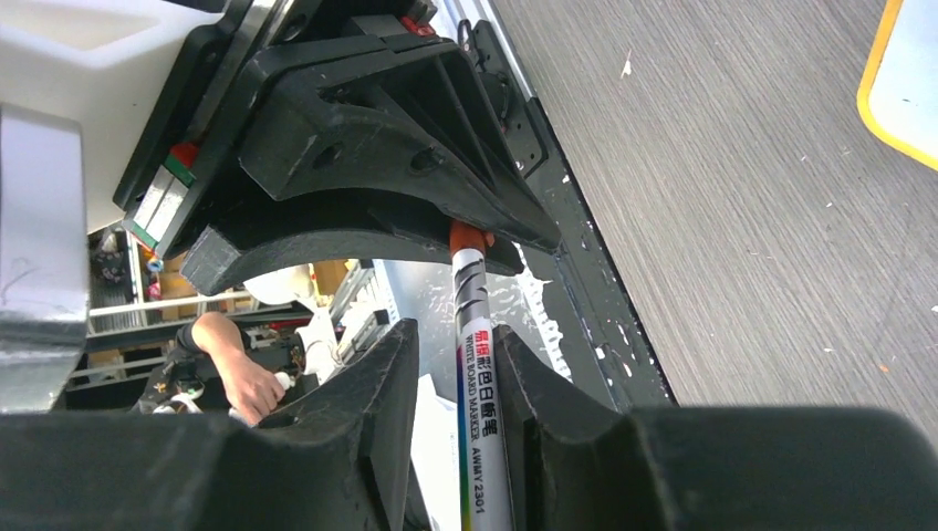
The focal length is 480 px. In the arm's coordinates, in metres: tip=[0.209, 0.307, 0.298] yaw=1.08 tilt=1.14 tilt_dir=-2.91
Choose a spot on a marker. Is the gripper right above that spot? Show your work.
Marker: at (483, 470)
Spot straight below the gripper: (814, 267)
Error right in the picture ≈ 0.046 m (measured in the arm's xy plane; from this camera angle, the point appears left of the landing spot)
Error up in the picture ≈ -0.018 m
Picture right, in the arm's axes = (cos(yaw), sin(yaw)) = (cos(1.08), sin(1.08)) = (0.471, 0.882)
Picture up, in the arm's axes = (-sin(yaw), cos(yaw)) = (-0.882, 0.471)
Move = error right × picture right + error up × picture up = 0.046 × (0.471, 0.882) + (-0.018) × (-0.882, 0.471) = (0.038, 0.032) m
Target = tip + move = (0.209, 0.307) + (0.038, 0.032) = (0.247, 0.339) m
Distance to move = √(0.038² + 0.032²) = 0.050 m
Lined up (within 0.02 m)? 0.050 ≥ 0.02, so no
